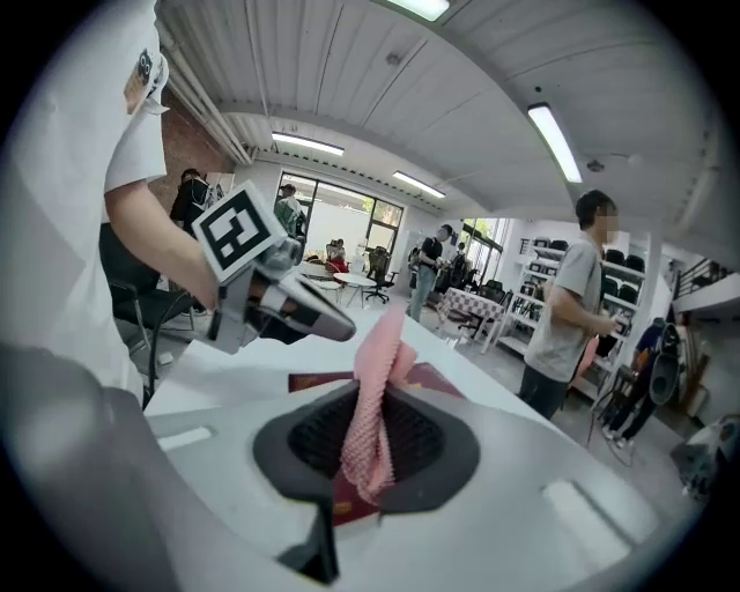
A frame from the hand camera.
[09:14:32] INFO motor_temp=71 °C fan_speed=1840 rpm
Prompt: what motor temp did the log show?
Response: 71 °C

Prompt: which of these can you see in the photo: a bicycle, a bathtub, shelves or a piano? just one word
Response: shelves

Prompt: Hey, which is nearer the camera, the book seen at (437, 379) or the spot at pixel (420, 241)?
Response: the book seen at (437, 379)

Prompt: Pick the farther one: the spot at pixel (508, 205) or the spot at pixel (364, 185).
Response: the spot at pixel (364, 185)

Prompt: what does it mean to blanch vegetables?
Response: boil briefly, then chill in ice water

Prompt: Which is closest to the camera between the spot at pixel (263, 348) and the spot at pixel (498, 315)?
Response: the spot at pixel (263, 348)

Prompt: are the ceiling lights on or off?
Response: they're on

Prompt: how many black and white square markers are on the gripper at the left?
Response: there's one marker facing the camera.

